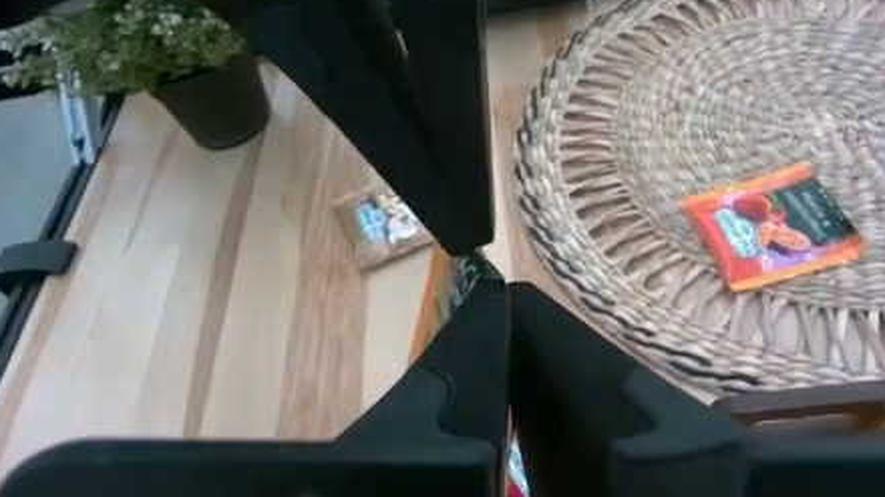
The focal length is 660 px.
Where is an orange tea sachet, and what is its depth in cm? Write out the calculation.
Position in the image: (773, 226)
Opposite edges: (708, 247), (839, 207)
Size in the image = √((839 − 708)² + (247 − 207)²) = 137 px
True size ≈ 7.5 cm
Distance = focal length × true size / size in the image = 660 × 7.5 / 137 = 36.1 cm
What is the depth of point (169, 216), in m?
0.463
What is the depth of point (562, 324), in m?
0.087
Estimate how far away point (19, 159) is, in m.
1.969
